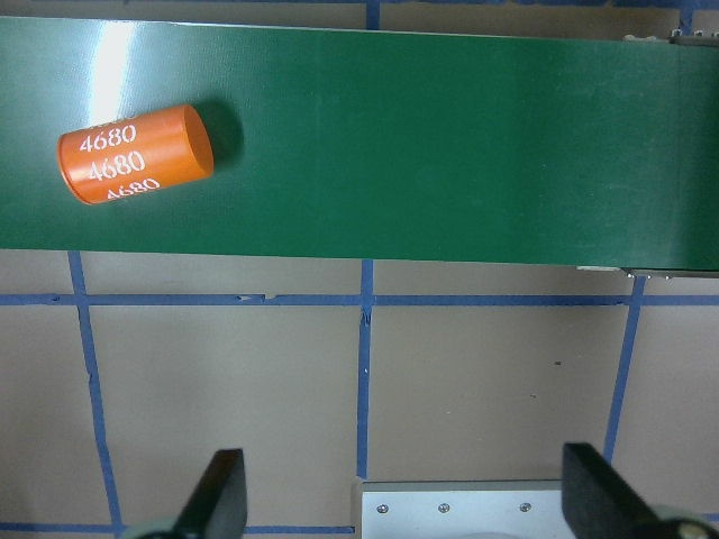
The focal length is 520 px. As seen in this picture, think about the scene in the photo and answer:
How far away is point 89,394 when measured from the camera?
47.7cm

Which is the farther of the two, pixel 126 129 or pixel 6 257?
pixel 6 257

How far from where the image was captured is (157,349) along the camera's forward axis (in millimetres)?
464

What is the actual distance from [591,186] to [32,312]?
46.2 centimetres

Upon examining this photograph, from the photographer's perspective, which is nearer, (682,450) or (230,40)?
(230,40)

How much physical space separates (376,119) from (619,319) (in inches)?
11.35

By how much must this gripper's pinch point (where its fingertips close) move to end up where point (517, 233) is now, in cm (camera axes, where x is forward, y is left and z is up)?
(20.1, -9.6, 8.3)

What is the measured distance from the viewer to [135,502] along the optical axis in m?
0.514

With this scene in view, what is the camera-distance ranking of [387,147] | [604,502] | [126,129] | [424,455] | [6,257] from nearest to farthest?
[604,502] < [126,129] < [387,147] < [6,257] < [424,455]

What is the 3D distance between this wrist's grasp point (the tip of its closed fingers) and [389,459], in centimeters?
36.6

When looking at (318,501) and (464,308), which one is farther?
(318,501)

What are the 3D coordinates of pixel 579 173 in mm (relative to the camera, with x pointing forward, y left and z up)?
(352, -146, 65)

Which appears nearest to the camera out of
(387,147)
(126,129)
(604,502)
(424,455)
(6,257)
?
(604,502)

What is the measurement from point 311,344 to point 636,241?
10.66 inches

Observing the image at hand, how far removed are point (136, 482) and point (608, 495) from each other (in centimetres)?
50.2

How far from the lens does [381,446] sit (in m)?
0.499

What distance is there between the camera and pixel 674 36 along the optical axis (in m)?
0.333

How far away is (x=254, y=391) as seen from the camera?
0.478 metres

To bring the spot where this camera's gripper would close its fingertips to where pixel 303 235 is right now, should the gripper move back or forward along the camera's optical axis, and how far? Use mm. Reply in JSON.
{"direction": "forward", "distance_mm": 199}

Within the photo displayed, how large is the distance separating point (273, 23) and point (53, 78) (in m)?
0.155

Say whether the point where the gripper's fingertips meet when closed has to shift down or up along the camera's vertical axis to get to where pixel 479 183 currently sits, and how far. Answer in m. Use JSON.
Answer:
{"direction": "up", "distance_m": 0.116}

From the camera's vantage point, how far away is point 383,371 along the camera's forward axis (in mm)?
475

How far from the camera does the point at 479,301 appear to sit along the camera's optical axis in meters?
0.456

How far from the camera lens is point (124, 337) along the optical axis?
1.510ft

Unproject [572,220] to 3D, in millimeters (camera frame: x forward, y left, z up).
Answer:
(360, -145, 34)

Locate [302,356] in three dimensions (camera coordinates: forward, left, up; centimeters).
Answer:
(46.9, 5.3, -7.8)

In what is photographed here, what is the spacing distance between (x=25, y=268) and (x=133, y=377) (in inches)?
5.10
